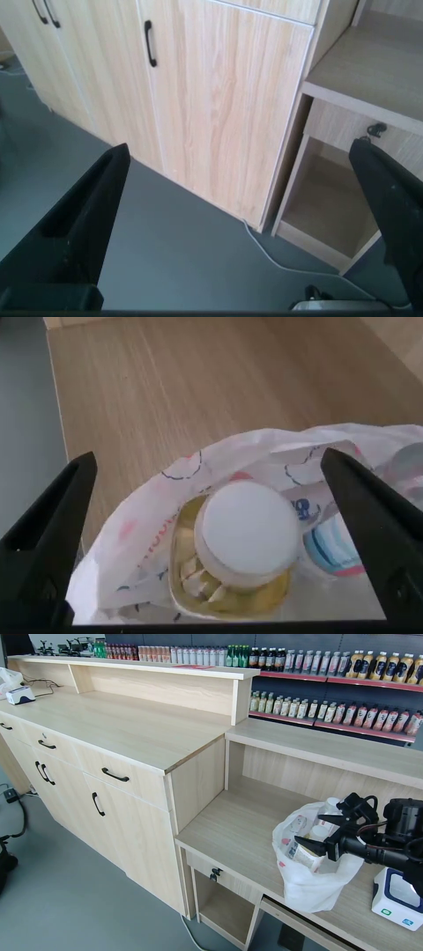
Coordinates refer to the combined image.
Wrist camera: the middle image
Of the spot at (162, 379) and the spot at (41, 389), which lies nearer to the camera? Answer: Going with the spot at (162, 379).
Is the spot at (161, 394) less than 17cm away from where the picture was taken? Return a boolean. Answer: false
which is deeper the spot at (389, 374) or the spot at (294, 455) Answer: I'd go with the spot at (389, 374).
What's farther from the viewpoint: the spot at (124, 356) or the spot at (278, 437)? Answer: The spot at (124, 356) sits farther back.
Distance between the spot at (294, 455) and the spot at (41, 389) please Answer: Straight line: 127.7cm.
